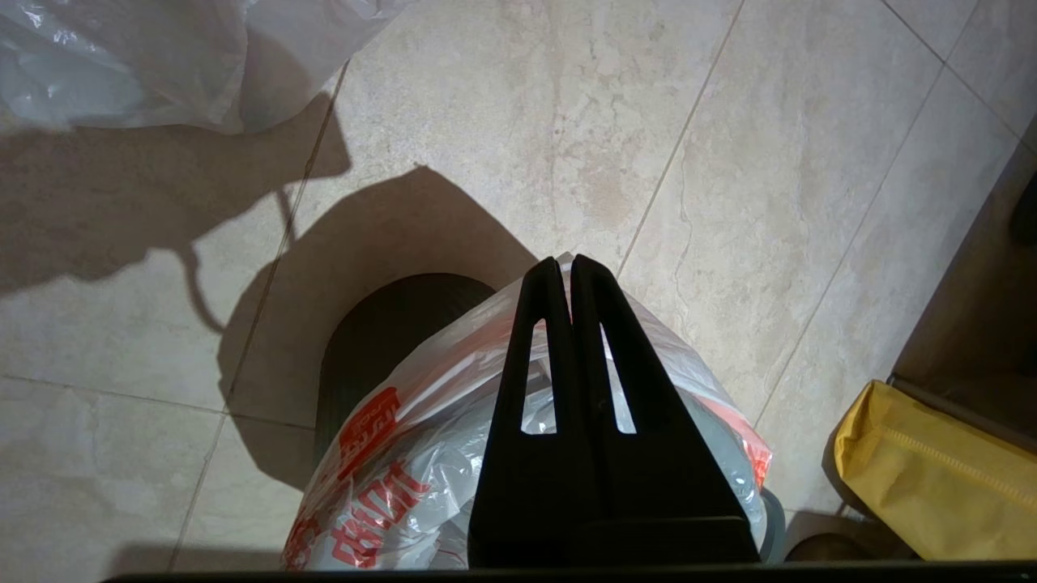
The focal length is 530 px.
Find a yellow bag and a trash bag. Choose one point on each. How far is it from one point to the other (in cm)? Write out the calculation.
Yellow bag: at (945, 480), depth ≈ 64.2 cm
Trash bag: at (113, 63), depth ≈ 29.3 cm
Gap in the image plane ≈ 83.2 cm
Depth gap = 64.2 - 29.3 = 34.9 cm
Total distance = √(gap in the image plane² + depth gap²) = √(83.2² + 34.9²) = 90.2 cm
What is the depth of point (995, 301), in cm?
78.3
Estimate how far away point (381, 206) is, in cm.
43.4
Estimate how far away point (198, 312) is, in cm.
41.0
